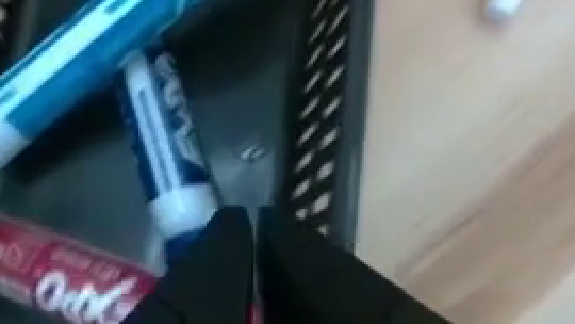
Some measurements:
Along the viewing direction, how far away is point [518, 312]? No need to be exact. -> 7 inches
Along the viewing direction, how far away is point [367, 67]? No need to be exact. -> 5 inches
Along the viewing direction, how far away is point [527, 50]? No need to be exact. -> 8 inches
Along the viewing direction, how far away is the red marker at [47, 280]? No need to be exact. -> 6 inches
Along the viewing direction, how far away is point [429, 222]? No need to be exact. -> 7 inches
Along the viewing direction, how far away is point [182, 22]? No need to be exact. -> 8 inches
